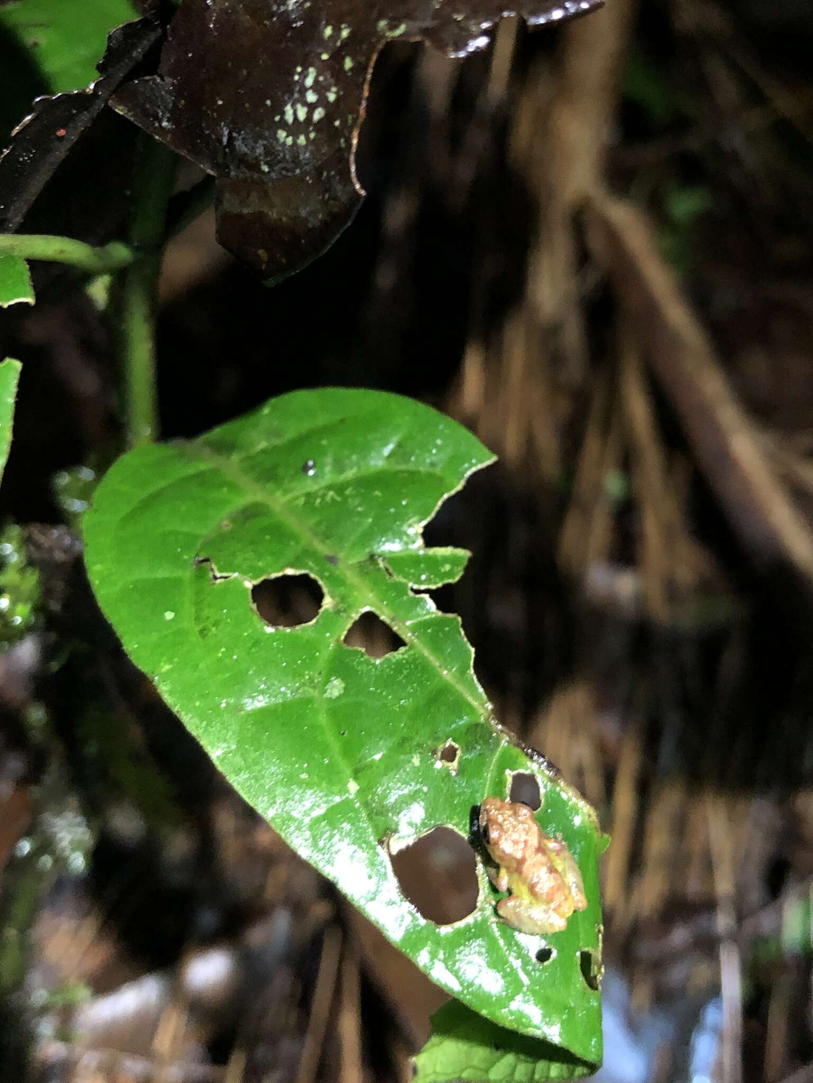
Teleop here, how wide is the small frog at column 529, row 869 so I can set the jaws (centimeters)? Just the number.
1.0

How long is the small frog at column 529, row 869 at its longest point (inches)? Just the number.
0.7

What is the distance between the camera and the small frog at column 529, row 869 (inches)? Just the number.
4.3

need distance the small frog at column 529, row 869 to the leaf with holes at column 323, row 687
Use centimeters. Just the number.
3.3

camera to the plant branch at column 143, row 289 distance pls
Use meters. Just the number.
0.146

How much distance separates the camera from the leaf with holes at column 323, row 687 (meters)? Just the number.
0.115

